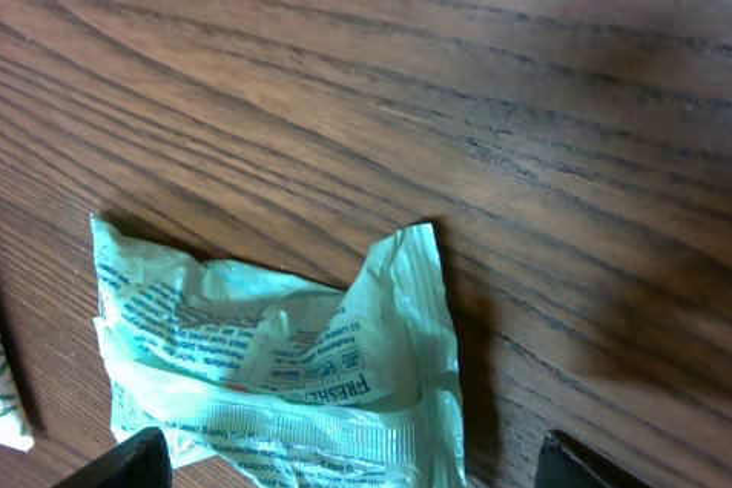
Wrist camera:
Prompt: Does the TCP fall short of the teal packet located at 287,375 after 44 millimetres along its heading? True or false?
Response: false

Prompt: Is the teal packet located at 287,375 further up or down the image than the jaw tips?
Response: up

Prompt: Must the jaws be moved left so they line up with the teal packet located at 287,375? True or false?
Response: true

